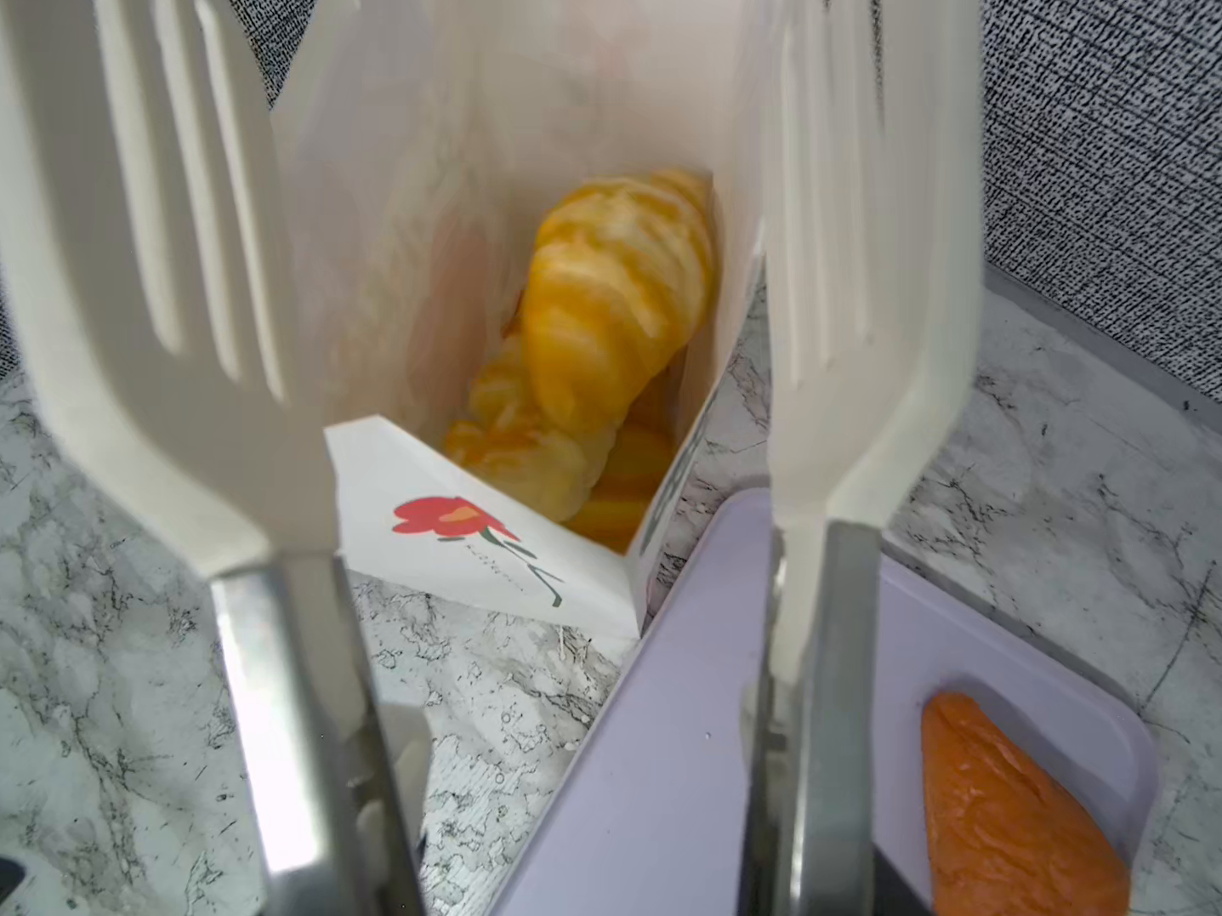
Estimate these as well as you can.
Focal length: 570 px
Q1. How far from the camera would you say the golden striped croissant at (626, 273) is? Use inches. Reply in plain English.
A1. The golden striped croissant at (626, 273) sits 7.9 in from the camera.

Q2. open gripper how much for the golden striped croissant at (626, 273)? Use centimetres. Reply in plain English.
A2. To fit around the golden striped croissant at (626, 273), the fingers should spread 7.3 cm.

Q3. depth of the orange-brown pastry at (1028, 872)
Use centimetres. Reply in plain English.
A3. The orange-brown pastry at (1028, 872) lies at roughly 26.8 cm from the camera.

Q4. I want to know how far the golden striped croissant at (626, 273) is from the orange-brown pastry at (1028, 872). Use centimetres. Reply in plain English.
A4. The segment joining the golden striped croissant at (626, 273) and the orange-brown pastry at (1028, 872) has a length of 31.7 cm.

